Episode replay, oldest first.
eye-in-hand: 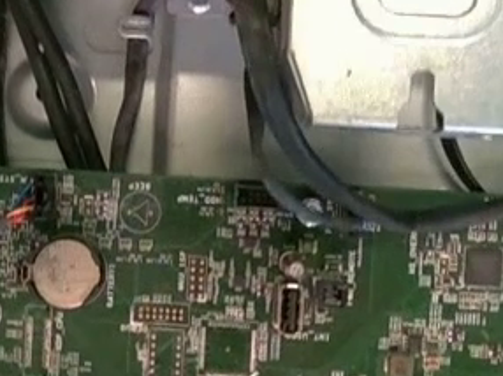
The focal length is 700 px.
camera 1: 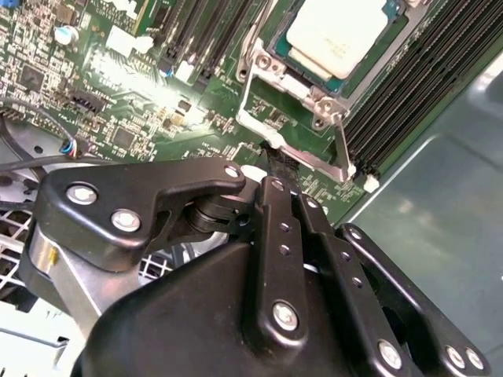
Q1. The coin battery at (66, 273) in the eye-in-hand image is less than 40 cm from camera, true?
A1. yes

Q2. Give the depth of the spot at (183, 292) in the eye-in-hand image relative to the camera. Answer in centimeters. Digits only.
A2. 20.7

